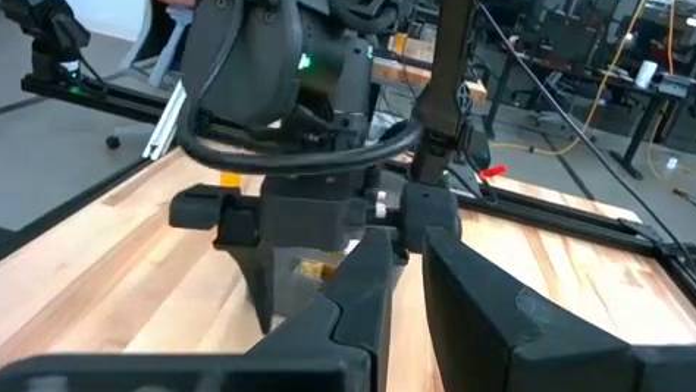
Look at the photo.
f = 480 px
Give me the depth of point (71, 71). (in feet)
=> 2.5 feet
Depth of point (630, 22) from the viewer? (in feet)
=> 13.0 feet
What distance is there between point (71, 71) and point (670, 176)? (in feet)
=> 16.0 feet
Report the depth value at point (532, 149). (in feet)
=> 13.1 feet
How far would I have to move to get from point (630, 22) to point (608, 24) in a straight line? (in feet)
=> 0.6 feet
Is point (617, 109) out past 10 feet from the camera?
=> yep
